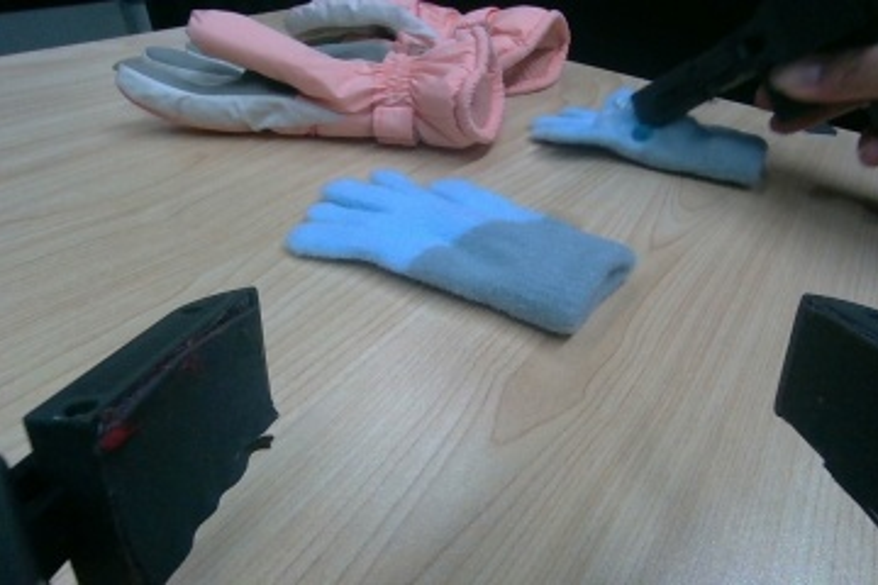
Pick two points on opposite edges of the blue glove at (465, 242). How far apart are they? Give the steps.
Actual span ≈ 13.2 cm
Edge pixels: (322, 199), (616, 289)
Apparent span = √((616 - 322)² + (289 - 199)²) = 307 px
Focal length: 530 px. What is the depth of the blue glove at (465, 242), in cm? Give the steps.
Depth = focal length × actual span / apparent span = 530 × 13.2 / 307 = 22.8 cm
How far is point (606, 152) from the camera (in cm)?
31.8
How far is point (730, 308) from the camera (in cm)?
20.7
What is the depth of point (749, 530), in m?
0.136
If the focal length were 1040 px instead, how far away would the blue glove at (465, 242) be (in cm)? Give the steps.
Depth = focal length × actual span / apparent span = 1040 × 13.2 / 307 = 44.7 cm
